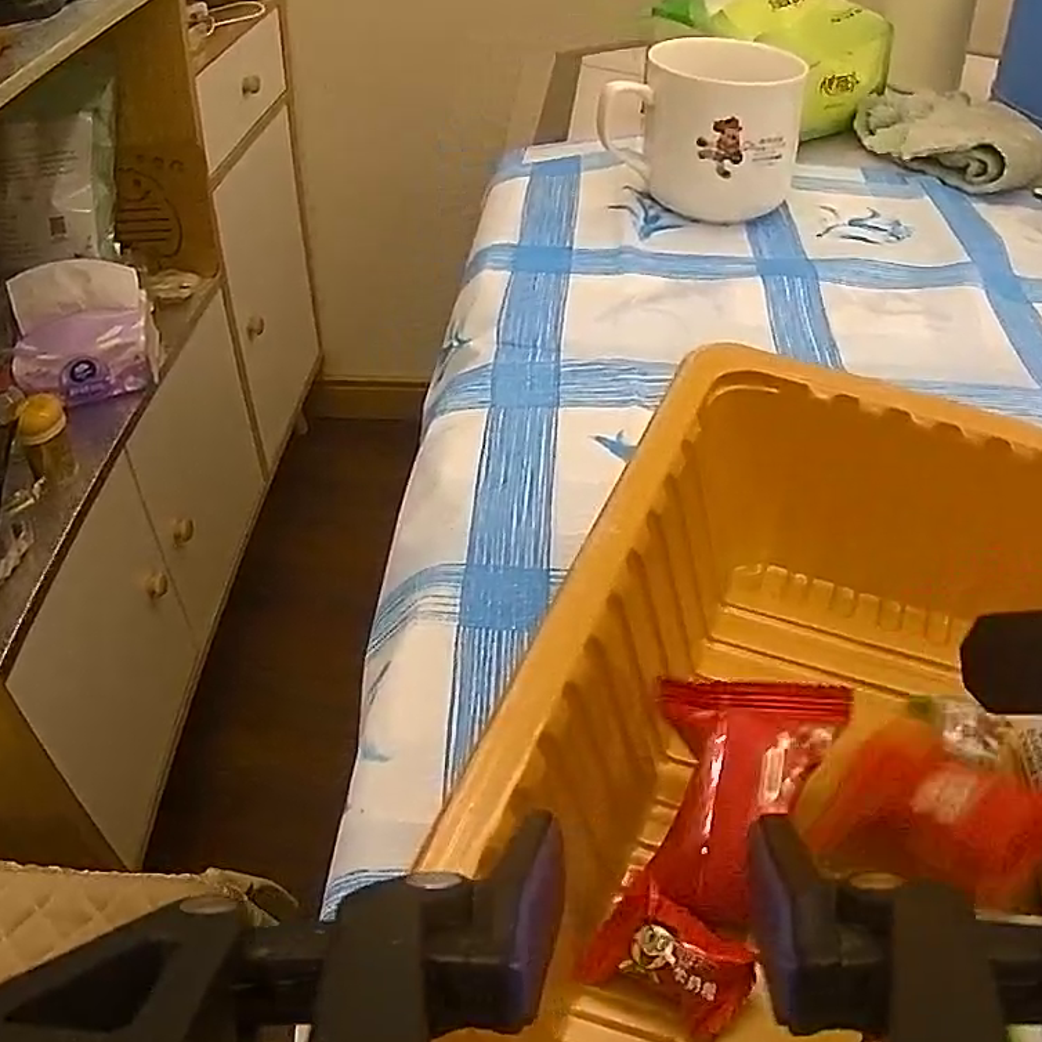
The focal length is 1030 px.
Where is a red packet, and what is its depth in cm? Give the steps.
Position in the image: (753, 735)
Edges: (739, 924), (756, 683)
Apparent size = √((756 - 739)² + (924 - 683)²) = 242 px
True size ≈ 6.1 cm
Distance from the camera = focal length × true size / apparent size = 1030 × 6.1 / 242 = 26.0 cm
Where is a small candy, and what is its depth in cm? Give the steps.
Position in the image: (654, 941)
Edges: (605, 920), (740, 1008)
Apparent size = √((740 - 605)² + (1008 - 920)²) = 161 px
True size ≈ 3.8 cm
Distance from the camera = focal length × true size / apparent size = 1030 × 3.8 / 161 = 24.3 cm
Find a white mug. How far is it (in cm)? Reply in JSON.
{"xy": [723, 105], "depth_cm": 46.1}
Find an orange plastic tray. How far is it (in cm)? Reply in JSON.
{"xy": [814, 524], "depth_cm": 32.7}
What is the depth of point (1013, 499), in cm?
30.5
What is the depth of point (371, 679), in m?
0.306
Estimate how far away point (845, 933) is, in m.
0.097
